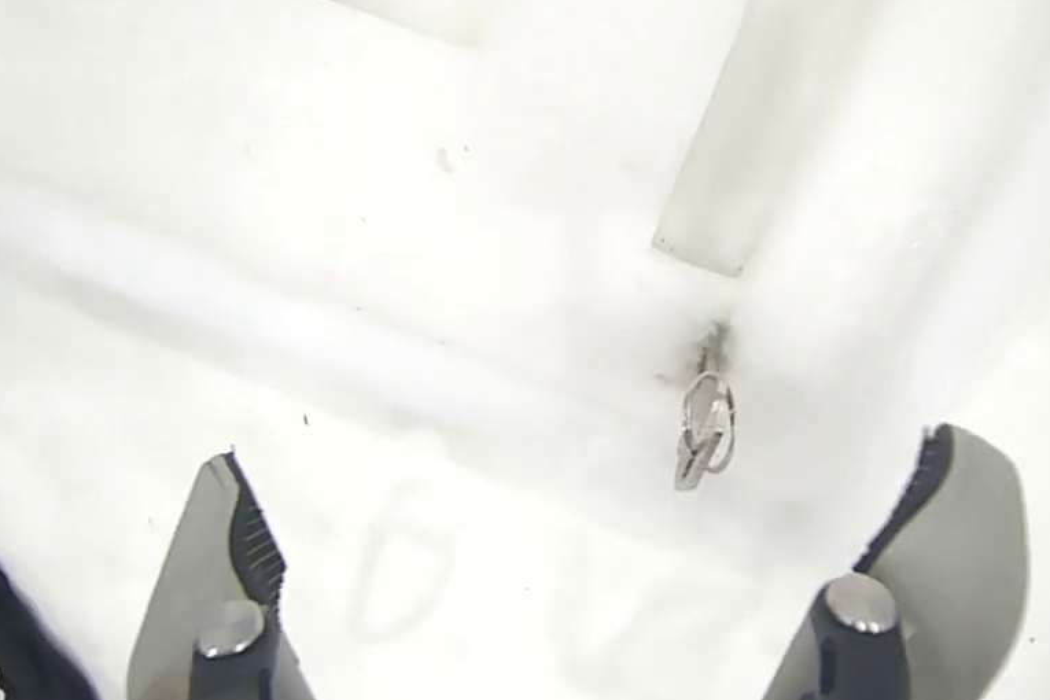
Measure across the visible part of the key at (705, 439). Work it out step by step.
Real size ≈ 2.6 cm
Edge pixels: (701, 479), (714, 370)
Apparent size = √((714 - 701)² + (479 - 370)²) = 110 px
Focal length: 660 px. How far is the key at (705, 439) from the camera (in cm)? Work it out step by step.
Distance = focal length × real size / apparent size = 660 × 2.6 / 110 = 15.6 cm
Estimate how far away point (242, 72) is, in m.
0.145
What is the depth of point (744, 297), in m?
0.148
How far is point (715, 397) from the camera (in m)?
0.155
